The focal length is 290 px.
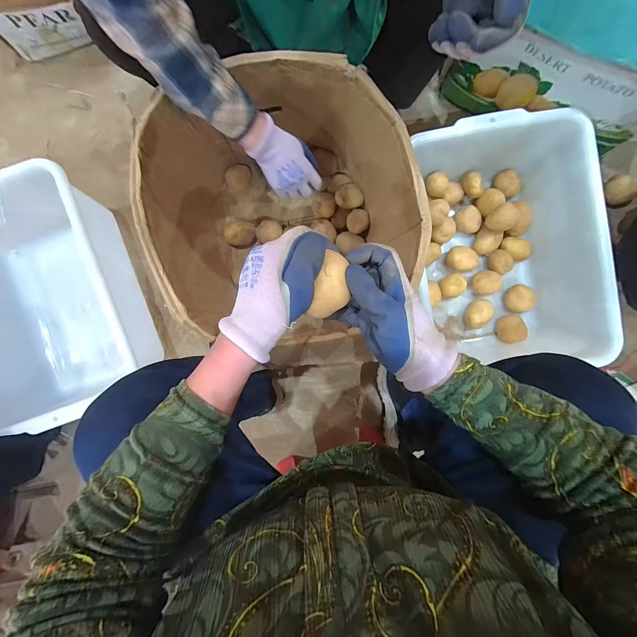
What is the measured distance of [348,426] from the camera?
2.521 ft

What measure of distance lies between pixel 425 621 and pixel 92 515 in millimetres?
244

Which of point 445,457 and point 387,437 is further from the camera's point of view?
point 387,437

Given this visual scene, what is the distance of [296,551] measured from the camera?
9.11 inches

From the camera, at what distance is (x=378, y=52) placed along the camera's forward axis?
60.8 centimetres

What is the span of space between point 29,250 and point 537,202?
4.349 ft

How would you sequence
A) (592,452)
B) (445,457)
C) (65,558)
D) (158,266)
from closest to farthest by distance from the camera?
(65,558), (592,452), (445,457), (158,266)

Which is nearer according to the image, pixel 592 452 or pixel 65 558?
pixel 65 558

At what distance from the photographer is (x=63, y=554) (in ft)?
0.68

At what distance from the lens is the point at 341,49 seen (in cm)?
59.7

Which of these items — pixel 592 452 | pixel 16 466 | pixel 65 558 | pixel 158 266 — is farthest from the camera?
pixel 16 466

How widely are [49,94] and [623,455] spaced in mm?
1279

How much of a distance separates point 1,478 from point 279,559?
2.523ft

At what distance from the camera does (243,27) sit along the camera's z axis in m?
0.54

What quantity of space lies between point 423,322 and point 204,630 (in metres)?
0.27

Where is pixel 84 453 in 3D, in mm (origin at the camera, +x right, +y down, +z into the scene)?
(-237, 137, 297)

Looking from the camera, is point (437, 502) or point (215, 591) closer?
point (215, 591)

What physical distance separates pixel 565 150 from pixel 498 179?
0.14 meters

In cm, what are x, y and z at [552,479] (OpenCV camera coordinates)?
(20.1, 13.8, 25.2)

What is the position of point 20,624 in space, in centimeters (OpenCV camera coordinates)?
(-19.0, 19.5, 18.6)

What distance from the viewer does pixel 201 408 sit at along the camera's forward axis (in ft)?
0.82

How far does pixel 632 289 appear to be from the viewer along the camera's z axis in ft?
1.85

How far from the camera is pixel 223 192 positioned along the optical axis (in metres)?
0.75
